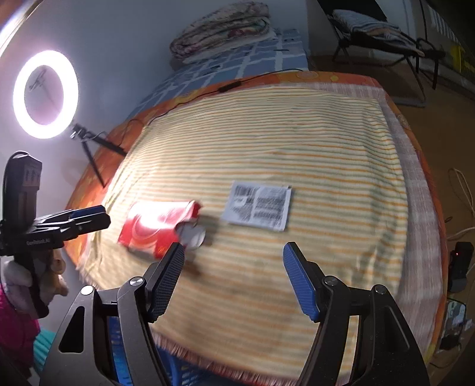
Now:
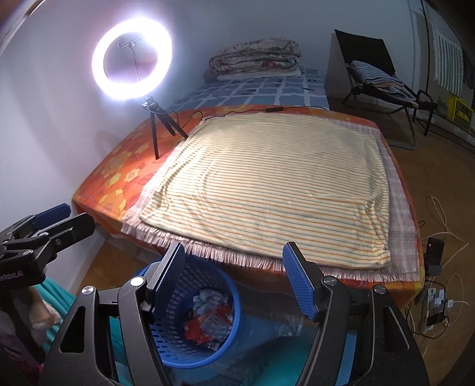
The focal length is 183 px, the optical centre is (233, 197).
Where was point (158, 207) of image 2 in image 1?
[96, 257]
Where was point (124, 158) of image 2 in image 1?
[86, 186]
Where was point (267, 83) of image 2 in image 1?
[236, 54]
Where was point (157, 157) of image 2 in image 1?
[104, 186]
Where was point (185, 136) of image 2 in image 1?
[124, 153]
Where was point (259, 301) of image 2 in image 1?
hidden
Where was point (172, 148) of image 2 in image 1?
[115, 171]
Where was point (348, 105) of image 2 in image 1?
[339, 61]
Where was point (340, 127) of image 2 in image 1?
[320, 93]
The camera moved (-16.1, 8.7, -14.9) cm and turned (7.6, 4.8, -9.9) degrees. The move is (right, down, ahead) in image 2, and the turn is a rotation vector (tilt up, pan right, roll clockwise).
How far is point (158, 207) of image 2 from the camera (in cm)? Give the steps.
In image 1: (96, 257)
Lens distortion: too large to triangulate
Depth ≈ 40.0 cm
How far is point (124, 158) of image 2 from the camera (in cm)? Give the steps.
In image 1: (86, 186)
Lens distortion: too large to triangulate
Depth ≈ 65.8 cm
